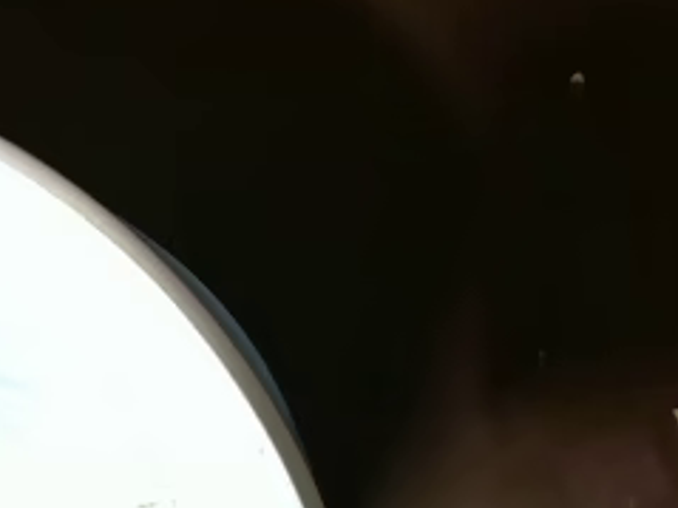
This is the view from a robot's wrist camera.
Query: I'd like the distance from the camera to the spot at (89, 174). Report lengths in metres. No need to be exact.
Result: About 0.13 metres
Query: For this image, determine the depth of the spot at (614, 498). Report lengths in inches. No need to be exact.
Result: About 5 inches
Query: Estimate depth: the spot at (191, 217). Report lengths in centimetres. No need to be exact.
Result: About 13 centimetres
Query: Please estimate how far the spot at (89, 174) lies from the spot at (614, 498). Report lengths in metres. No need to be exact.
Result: About 0.08 metres
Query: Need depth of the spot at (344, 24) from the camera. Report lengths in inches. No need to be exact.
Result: About 5 inches
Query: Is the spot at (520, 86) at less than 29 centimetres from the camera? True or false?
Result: True
